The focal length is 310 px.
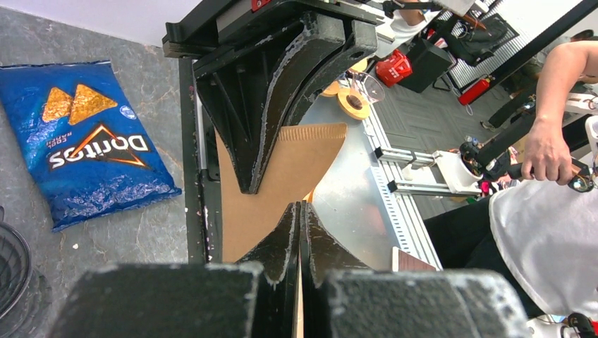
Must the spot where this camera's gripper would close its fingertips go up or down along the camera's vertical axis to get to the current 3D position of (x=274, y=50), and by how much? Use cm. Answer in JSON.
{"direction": "up", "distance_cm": 7.4}

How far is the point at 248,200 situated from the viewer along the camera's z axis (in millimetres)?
204

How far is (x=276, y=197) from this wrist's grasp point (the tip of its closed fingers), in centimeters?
4.2

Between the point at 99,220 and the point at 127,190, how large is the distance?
2.43 inches

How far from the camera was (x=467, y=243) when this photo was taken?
38.42 inches

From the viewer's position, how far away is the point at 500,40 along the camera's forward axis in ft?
10.677

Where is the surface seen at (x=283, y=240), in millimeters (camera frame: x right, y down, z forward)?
(-6, 22, 95)

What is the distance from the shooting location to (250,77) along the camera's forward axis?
0.553 ft

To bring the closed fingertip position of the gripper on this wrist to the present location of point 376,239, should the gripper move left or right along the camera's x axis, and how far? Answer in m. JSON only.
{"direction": "right", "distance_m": 0.174}

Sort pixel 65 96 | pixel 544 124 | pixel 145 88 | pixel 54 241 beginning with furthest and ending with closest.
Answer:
pixel 544 124, pixel 145 88, pixel 65 96, pixel 54 241

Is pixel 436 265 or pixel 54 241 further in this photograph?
pixel 436 265

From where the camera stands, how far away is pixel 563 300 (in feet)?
2.461

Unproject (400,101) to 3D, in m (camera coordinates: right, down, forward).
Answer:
(0.958, -0.679, 3.003)

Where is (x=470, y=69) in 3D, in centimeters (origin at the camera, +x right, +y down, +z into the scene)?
(211.6, -127.5, 383.3)

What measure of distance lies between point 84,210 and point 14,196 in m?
0.101

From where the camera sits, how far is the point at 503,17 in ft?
11.271

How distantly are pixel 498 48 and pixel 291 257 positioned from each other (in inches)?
166.74

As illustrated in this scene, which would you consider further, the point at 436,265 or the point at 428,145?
the point at 428,145

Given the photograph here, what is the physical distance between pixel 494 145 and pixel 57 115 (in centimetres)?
105.0

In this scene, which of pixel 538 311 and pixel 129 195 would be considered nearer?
pixel 129 195

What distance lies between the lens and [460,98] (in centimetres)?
388.4

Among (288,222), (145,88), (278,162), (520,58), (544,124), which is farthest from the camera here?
(520,58)

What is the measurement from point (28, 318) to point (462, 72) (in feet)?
14.772

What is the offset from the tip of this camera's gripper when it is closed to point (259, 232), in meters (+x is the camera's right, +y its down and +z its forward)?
(-0.027, 0.023, 0.050)

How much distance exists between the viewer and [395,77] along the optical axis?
9.584ft

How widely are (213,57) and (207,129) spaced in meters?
0.497

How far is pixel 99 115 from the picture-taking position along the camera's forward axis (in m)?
0.494
